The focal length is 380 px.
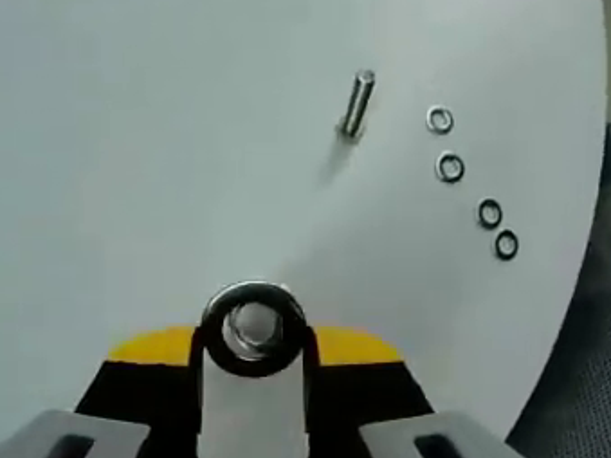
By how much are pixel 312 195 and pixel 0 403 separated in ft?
0.812

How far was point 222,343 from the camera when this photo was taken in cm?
12.5

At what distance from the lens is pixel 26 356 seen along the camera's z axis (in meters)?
0.182

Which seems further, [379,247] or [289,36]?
[289,36]

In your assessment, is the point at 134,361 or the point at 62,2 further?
the point at 62,2

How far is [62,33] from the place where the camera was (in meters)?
0.231

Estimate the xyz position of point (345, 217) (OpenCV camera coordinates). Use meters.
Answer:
(0.022, -0.006, 0.214)

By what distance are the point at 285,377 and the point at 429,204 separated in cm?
12.6

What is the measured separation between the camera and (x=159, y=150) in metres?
0.215

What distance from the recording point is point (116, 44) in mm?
230

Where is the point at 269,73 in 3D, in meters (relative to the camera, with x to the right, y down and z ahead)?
(-0.022, -0.100, 0.231)

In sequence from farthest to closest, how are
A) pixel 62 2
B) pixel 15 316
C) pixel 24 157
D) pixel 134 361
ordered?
pixel 62 2
pixel 24 157
pixel 15 316
pixel 134 361

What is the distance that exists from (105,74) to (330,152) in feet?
0.546

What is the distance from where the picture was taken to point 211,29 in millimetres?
236

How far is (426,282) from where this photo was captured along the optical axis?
209 millimetres

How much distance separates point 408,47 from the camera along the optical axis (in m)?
0.242

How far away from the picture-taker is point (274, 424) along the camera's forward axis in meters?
0.188

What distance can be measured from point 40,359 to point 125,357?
160 millimetres

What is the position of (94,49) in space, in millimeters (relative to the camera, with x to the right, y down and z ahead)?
(-156, -130, 228)

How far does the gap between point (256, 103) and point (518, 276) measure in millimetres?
199

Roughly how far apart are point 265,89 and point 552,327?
0.246 meters

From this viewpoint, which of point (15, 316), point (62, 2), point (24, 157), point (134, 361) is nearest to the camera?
point (134, 361)
